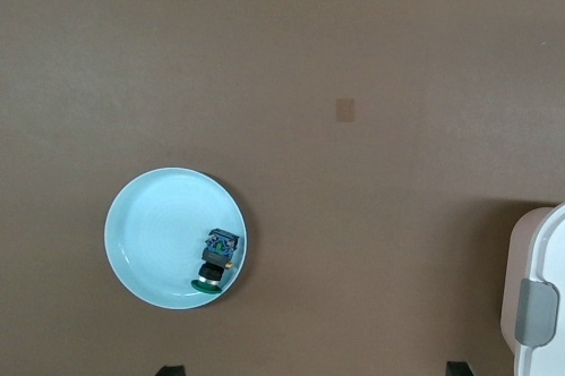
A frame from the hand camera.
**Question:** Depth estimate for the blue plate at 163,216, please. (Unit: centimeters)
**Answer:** 57.9 cm

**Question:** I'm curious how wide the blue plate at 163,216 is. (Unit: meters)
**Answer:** 0.184 m

